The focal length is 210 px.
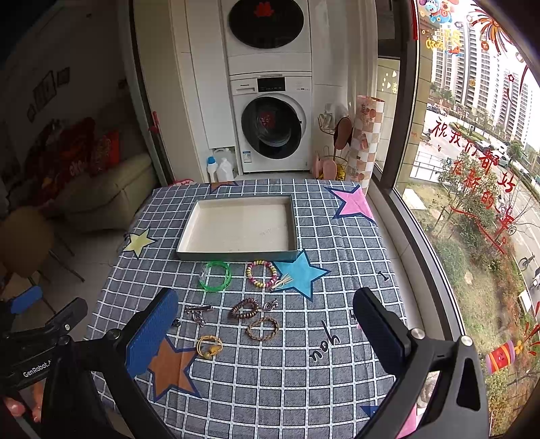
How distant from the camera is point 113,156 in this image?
4.331ft

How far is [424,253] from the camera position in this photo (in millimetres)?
853

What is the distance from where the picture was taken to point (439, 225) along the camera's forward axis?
0.936 meters

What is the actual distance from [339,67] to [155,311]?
167.3 cm

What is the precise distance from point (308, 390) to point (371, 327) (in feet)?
0.974

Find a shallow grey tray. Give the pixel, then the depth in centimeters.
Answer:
[236,256], 46.6 centimeters

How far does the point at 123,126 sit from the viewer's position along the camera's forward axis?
1.305m

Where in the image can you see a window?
(473, 169)

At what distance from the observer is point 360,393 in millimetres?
252

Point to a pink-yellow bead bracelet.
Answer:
(262, 273)

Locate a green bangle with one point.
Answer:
(215, 276)

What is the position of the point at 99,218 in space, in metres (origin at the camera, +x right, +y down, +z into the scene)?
(-1.220, -0.086, 1.185)

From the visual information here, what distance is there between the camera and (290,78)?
1.164 metres

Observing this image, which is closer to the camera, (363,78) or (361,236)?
(361,236)

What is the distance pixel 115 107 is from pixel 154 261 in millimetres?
1765

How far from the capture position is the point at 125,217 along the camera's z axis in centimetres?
120.7

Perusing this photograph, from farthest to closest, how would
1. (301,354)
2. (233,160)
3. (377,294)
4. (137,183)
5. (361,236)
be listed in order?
1. (233,160)
2. (137,183)
3. (361,236)
4. (377,294)
5. (301,354)

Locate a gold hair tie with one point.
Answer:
(209,346)

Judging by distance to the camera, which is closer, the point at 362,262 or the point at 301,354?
the point at 301,354

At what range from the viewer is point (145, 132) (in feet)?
3.888

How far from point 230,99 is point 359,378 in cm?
167.0

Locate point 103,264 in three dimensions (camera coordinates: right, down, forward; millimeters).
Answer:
(-1189, 249, 1188)

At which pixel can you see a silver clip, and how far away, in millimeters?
(197, 312), 394 millimeters
